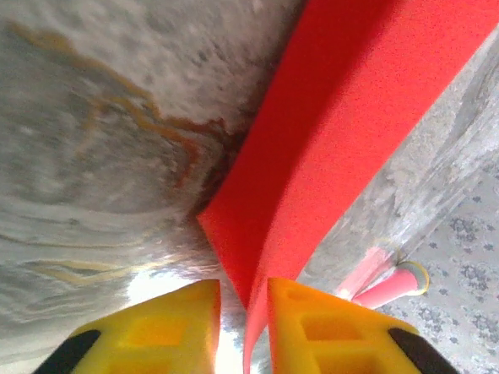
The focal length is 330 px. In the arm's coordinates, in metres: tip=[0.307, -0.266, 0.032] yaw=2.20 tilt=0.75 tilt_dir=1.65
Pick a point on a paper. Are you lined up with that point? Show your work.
Paper: pixel (343, 112)
Spot straight below the gripper: (233, 285)
Offset right in the image: about 0.048 m
Offset up in the image: about 0.033 m
Image right, in the arm's axes = (cos(yaw), sin(yaw)) = (cos(2.20), sin(2.20)) = (-0.589, 0.808)
Image up, in the arm's axes = (-sin(yaw), cos(yaw)) = (-0.808, -0.589)
Move = offset right * image right + offset up * image up = 0.048 * (-0.589, 0.808) + 0.033 * (-0.808, -0.589) = (-0.055, 0.019) m
New position = tip + move = (0.307, -0.266) + (-0.055, 0.019) = (0.252, -0.247) m
Length of the move = sqrt((-0.055)^2 + 0.019^2) = 0.058 m
Lined up (within 0.02 m)? 0.058 >= 0.02, so no
